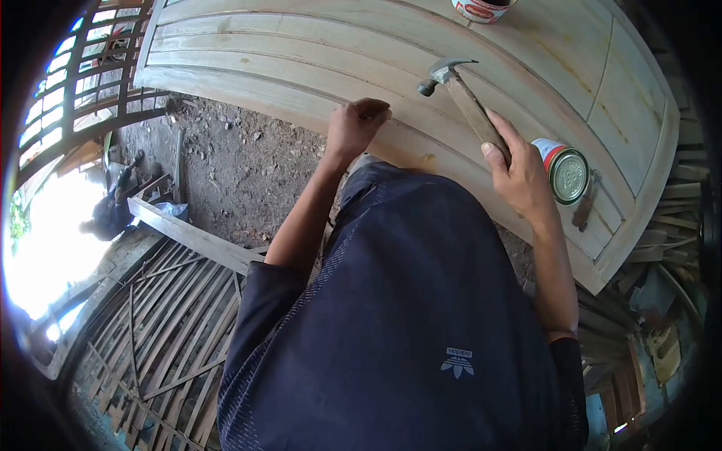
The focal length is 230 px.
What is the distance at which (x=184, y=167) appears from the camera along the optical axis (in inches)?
61.27

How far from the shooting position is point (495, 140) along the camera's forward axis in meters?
0.259

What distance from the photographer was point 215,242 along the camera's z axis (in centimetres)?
118.2

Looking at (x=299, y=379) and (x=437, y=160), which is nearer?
(x=299, y=379)

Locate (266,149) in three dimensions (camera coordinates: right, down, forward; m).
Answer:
(-0.654, -0.556, 1.380)

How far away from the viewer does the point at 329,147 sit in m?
0.364

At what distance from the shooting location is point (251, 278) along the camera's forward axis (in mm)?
294

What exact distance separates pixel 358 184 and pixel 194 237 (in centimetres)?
132.7

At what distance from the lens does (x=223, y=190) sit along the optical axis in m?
1.608

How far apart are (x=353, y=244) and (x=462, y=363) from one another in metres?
0.180

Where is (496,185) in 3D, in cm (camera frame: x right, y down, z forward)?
(16.9, -6.0, 25.6)

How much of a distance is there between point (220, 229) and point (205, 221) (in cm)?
18.7

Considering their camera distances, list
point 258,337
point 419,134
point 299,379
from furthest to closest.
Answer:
point 419,134 → point 258,337 → point 299,379

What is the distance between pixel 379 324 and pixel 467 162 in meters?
0.371

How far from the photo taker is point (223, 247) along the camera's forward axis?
1.171m

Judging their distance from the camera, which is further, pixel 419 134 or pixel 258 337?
pixel 419 134

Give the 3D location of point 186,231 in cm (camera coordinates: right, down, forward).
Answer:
(-118.6, -0.7, 120.2)

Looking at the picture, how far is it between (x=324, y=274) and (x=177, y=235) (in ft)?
5.309

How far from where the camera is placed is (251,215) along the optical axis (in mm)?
1656

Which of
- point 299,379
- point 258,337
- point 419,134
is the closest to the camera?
point 299,379

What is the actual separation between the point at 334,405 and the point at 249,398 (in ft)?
0.256

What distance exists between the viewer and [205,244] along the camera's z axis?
1.208m
